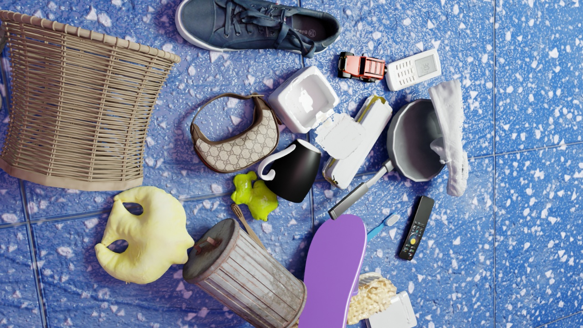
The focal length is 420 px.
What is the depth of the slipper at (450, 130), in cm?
86.9
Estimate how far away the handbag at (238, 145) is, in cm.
75.6
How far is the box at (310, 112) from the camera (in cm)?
80.1
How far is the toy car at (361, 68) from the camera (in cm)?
83.9
